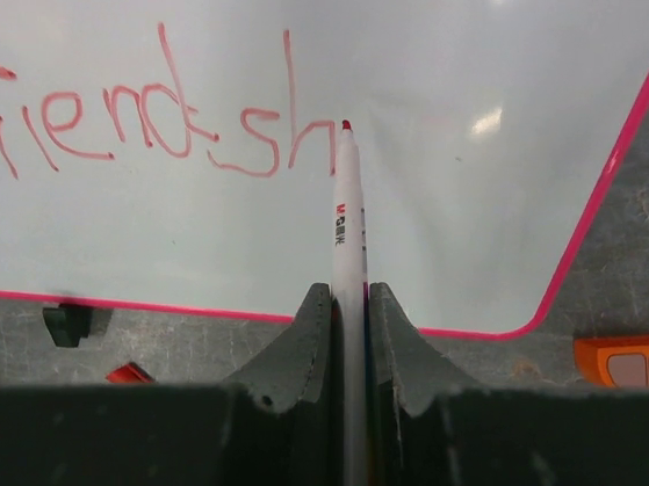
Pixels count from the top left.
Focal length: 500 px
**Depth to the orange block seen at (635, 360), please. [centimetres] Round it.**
30

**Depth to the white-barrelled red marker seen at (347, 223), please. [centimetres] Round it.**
15

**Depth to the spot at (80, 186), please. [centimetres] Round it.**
24

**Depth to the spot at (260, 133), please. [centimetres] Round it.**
21

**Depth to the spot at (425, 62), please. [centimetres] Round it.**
18

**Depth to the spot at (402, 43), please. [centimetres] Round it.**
18

